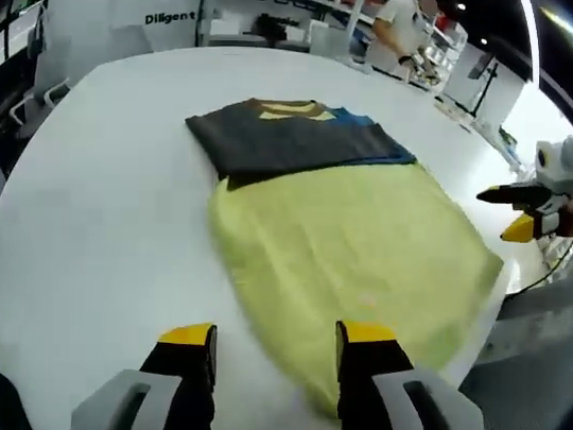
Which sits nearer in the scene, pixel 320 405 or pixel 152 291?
pixel 320 405

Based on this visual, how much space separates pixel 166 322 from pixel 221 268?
2.42 inches

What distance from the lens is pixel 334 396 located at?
0.111 metres

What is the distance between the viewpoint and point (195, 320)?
135 mm

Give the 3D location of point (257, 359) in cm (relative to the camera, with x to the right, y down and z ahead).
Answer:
(-1.9, 9.4, 12.5)

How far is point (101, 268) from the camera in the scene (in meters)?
0.140

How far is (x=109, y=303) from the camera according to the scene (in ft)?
0.404

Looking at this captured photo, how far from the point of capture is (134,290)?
0.450ft

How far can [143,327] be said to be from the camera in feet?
0.395

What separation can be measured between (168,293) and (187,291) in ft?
0.050

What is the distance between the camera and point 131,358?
10.2cm

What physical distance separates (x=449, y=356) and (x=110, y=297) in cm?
29.5

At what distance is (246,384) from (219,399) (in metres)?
0.021

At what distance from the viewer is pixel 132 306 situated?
12.8 centimetres

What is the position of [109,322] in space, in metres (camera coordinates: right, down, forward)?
(-0.131, 0.078, 0.113)

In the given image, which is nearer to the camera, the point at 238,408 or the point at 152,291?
the point at 238,408
